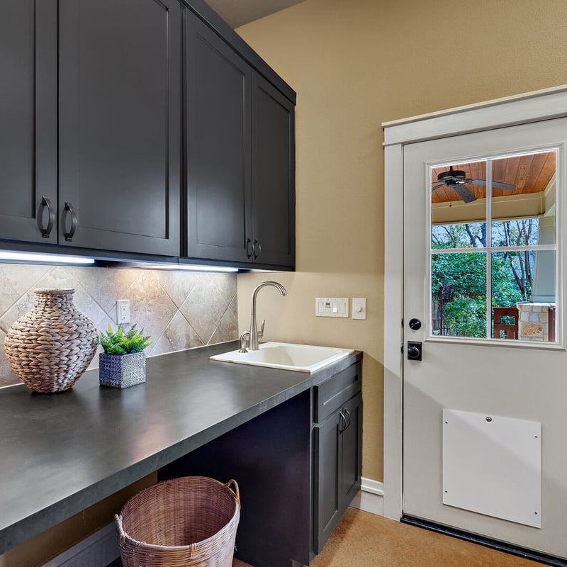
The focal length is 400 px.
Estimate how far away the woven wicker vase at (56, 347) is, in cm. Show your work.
Opposite edges: (51, 288), (51, 393)
True span ≈ 32.7 cm
Span in pixels = 393 - 288 = 105 px
Depth = focal length * true span / span in pixels = 400 * 32.7 / 105 = 124.6 cm
